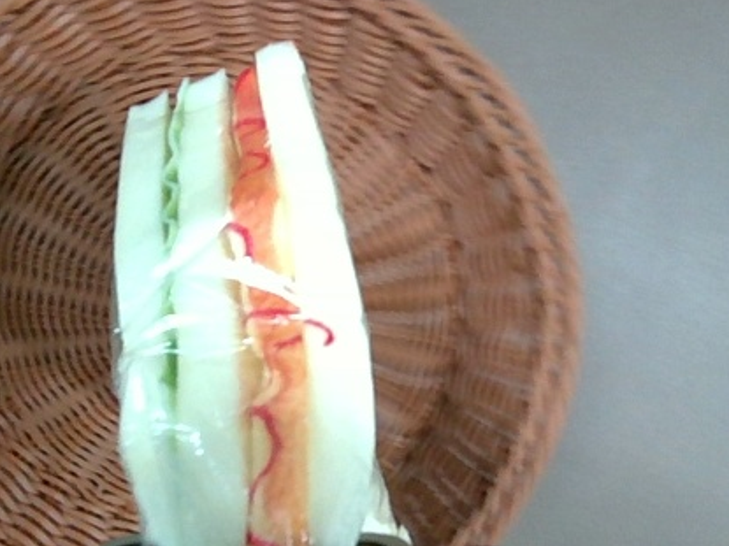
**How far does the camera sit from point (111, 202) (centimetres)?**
29.2

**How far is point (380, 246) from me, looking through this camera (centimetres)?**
29.6

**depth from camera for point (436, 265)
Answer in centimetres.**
29.8

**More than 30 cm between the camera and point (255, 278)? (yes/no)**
No.

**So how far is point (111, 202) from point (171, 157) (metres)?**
0.135

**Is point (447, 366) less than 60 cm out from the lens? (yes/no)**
Yes.

